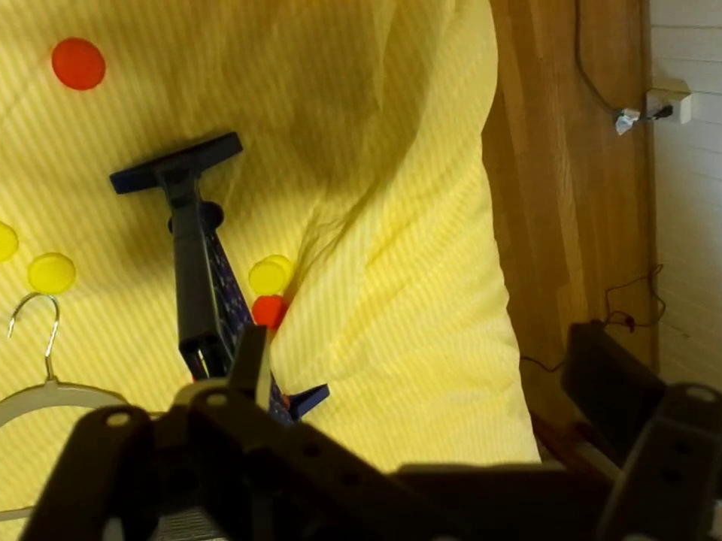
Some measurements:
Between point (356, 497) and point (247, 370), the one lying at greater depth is point (247, 370).
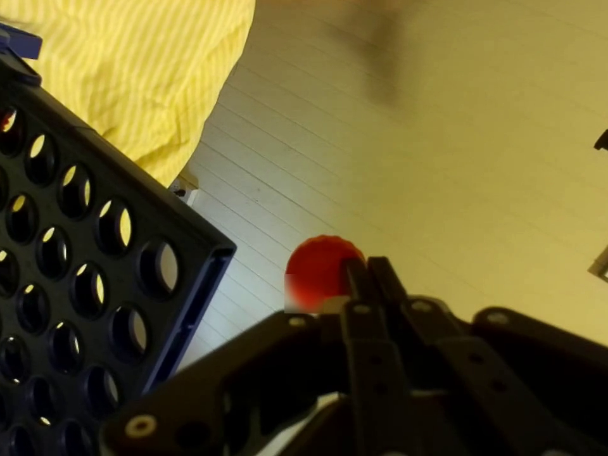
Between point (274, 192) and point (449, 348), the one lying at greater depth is point (274, 192).
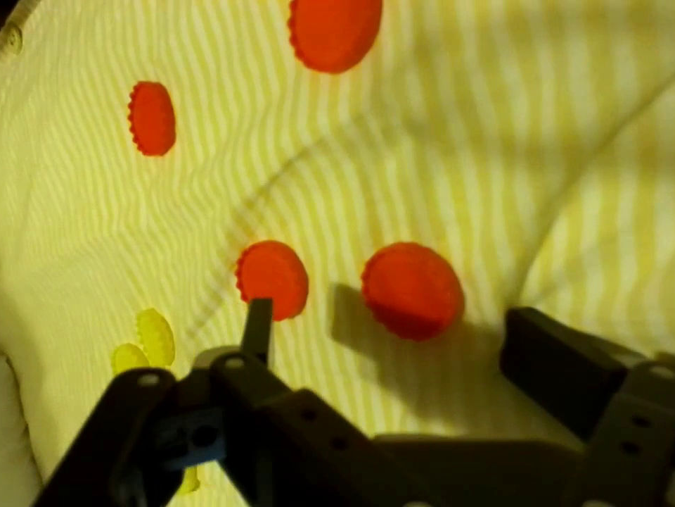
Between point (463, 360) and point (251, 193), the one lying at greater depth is point (251, 193).
